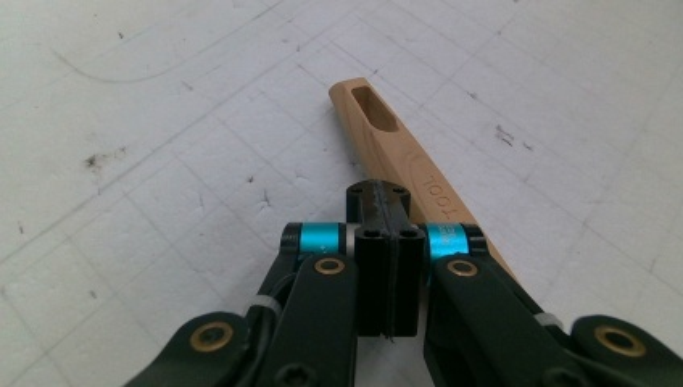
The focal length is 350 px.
Does the slotted handle seen at (403, 152) appear closer to the camera than the surface at (466, 249) in this picture? Return a boolean.
False
Camera-wise, the surface at (434, 28) or the surface at (115, 108), which is closer?
The surface at (115, 108).
Who's farther from the camera here, the surface at (540, 86) or the surface at (471, 276)?
The surface at (540, 86).
Which is farther away in this picture, the surface at (638, 303) or the surface at (166, 87)?
The surface at (166, 87).
If I drew a straight line from the slotted handle seen at (403, 152) to the surface at (166, 87), how long would it be?
9.3 centimetres.
